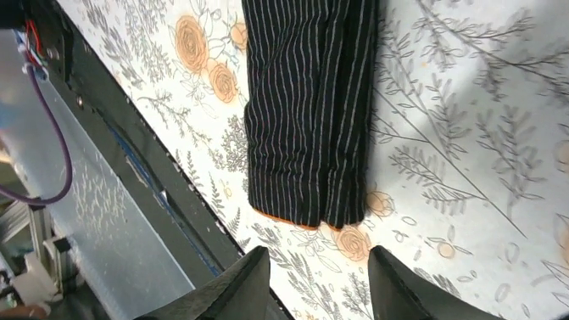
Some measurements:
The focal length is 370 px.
Query: Which side should I shove the flowered cover @ <522, 197> from, right or left, so it slides out of the frame across the closer side edge?
1: left 2: right
Result: 1: left
Query: A hand reaching in from which edge of the photo is more likely to knock the flowered cover @ <522, 197>, left or right?
1: left 2: right
Result: 2: right
